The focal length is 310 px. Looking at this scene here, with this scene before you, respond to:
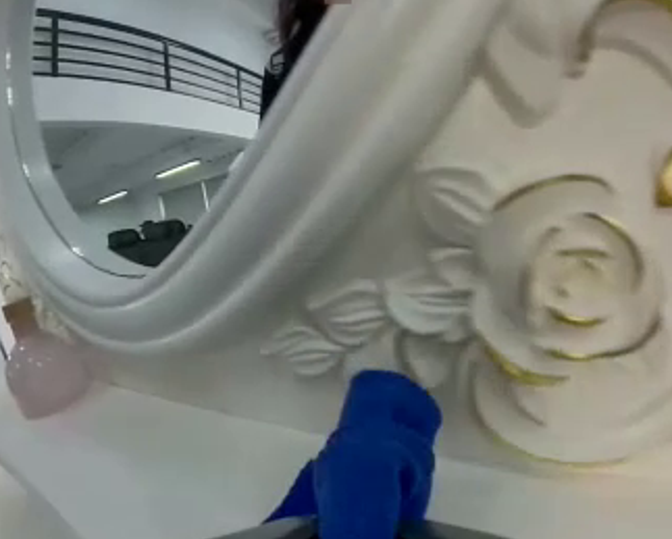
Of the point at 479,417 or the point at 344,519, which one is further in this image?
the point at 479,417

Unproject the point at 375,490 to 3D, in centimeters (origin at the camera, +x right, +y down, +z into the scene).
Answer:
(1.0, 6.1, 7.2)

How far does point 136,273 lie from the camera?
0.224m

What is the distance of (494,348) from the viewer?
112mm

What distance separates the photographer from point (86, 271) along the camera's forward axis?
0.754 feet

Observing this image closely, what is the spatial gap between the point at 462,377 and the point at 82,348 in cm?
31.2

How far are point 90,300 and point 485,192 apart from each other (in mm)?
270

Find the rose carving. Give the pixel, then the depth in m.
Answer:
(577,284), 0.092 m

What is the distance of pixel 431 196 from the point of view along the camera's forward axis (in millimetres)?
113

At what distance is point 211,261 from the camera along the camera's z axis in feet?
0.511

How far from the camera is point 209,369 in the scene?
188mm

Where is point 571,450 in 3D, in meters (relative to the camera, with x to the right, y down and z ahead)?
(0.104, 0.073, 0.100)

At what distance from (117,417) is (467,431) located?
25.9 centimetres

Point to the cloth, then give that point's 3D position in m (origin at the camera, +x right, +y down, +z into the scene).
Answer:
(371,452), at (0.010, 0.053, 0.081)

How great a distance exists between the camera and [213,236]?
0.504 feet

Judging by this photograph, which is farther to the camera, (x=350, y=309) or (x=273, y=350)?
(x=273, y=350)

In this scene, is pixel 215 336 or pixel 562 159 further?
pixel 215 336

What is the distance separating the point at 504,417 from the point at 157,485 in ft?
0.618

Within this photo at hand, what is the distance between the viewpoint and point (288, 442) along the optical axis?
0.531 feet
